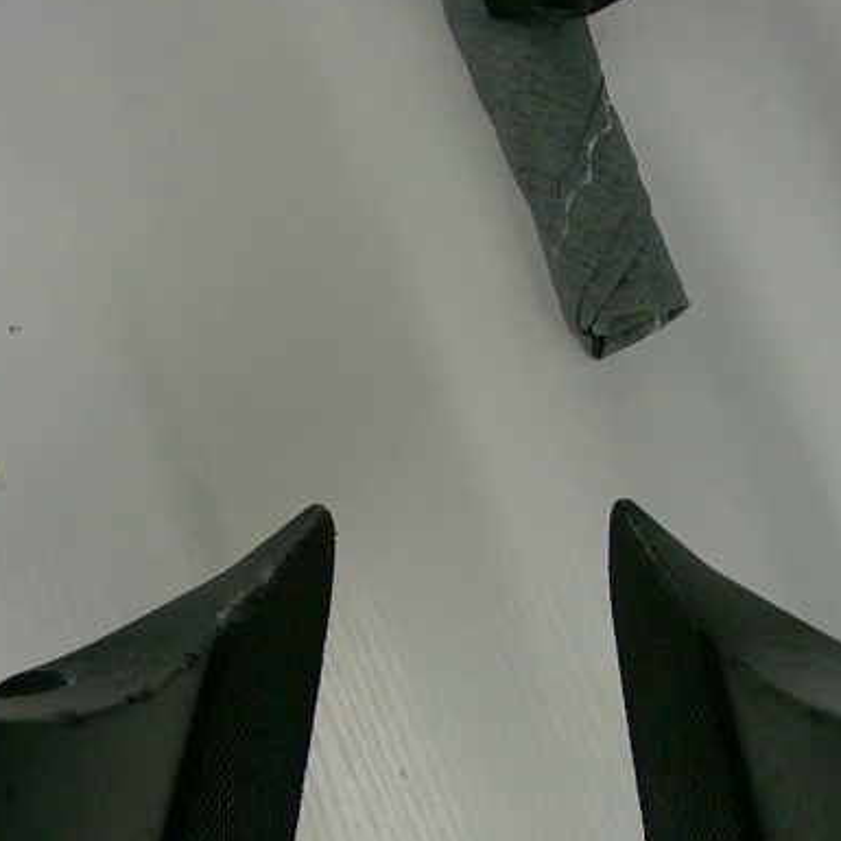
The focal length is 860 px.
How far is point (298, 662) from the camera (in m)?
0.118
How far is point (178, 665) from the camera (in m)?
0.082
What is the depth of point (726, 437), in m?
0.383
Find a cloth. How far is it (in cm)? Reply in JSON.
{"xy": [536, 70], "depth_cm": 34.6}
